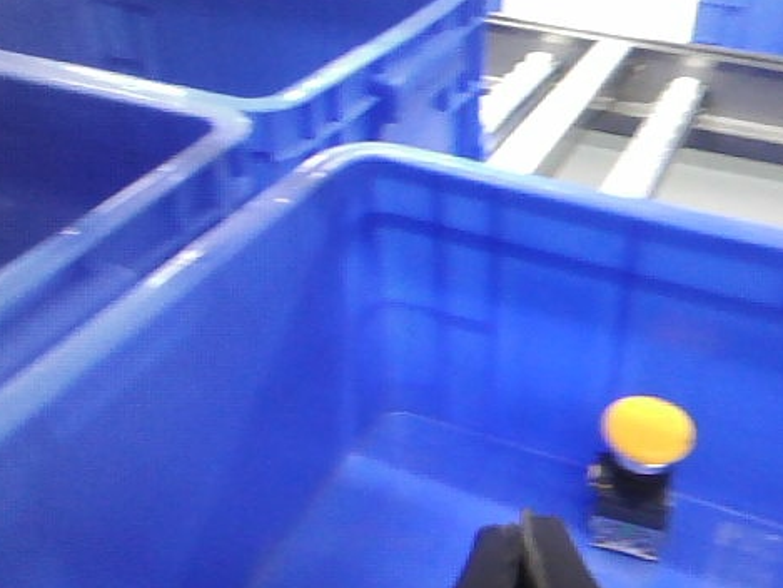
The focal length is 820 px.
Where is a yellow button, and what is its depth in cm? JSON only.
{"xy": [650, 431], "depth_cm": 35.6}
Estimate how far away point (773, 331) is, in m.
0.348
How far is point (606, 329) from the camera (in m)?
0.381
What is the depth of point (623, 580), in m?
0.390
